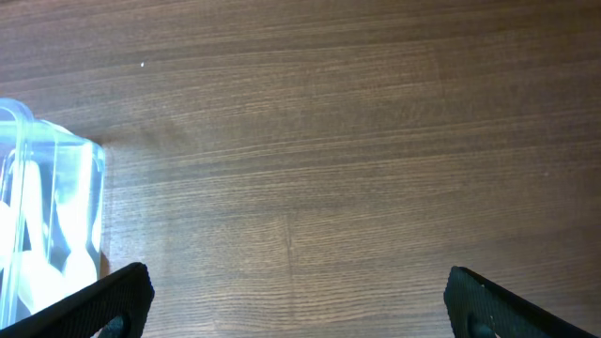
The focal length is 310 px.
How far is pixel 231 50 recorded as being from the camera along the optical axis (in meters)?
0.32

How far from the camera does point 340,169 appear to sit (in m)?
0.30

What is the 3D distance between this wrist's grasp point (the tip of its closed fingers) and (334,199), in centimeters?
20.3

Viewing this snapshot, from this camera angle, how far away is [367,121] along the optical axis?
0.998ft

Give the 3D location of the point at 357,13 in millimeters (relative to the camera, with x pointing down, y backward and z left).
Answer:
(-164, -322, -63)

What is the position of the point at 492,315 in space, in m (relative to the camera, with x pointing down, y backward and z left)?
(0.036, -0.073, -0.047)

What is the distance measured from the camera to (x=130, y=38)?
1.089 ft

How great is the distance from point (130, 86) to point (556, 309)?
0.47 meters

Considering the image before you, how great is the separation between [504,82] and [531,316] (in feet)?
1.02

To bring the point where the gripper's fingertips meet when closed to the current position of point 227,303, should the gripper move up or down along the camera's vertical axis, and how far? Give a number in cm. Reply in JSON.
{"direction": "down", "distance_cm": 9.3}

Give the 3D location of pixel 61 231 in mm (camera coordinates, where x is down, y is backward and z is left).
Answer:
(63, -300, 235)

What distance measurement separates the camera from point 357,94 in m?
0.31

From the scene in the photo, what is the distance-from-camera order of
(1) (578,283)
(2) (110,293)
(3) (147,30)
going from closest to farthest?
(2) (110,293) < (1) (578,283) < (3) (147,30)

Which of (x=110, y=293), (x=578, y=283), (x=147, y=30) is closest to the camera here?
(x=110, y=293)

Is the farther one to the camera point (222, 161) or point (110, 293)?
point (222, 161)

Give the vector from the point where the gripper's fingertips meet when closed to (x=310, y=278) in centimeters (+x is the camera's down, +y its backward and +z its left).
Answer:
(6.9, -19.0, -1.2)

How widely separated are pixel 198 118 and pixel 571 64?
1.247 ft

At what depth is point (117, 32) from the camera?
1.095 feet

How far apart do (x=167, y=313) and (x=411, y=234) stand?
0.24 m

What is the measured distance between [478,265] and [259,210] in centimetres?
21.0

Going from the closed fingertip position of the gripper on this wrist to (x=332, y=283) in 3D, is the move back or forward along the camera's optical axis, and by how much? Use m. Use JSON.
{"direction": "forward", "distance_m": 0.188}

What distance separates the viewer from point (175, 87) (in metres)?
0.32

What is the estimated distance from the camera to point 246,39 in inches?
12.77

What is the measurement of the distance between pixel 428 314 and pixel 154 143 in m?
0.31

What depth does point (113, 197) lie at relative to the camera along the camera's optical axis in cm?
30.6

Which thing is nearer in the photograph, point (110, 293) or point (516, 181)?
point (110, 293)

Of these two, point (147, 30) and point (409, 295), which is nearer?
point (409, 295)
